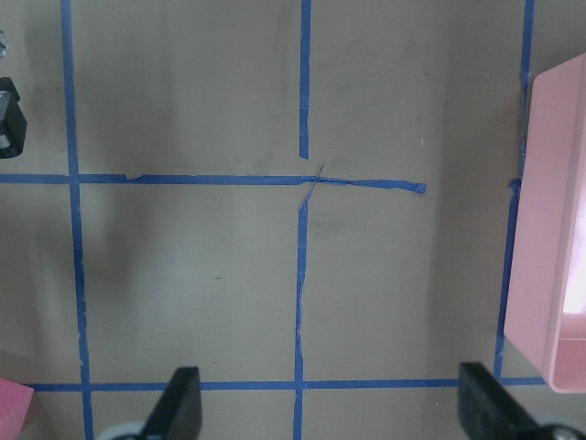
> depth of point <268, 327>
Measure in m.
The camera is 0.482 m from point <268, 327>.
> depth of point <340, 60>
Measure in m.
It's roughly 0.441 m from the lens.
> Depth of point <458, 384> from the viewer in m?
Approximately 0.506 m.
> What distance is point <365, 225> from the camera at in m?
Depth: 0.470 m.
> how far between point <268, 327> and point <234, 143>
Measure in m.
approx 0.208 m
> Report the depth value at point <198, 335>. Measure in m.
Depth: 0.480 m.
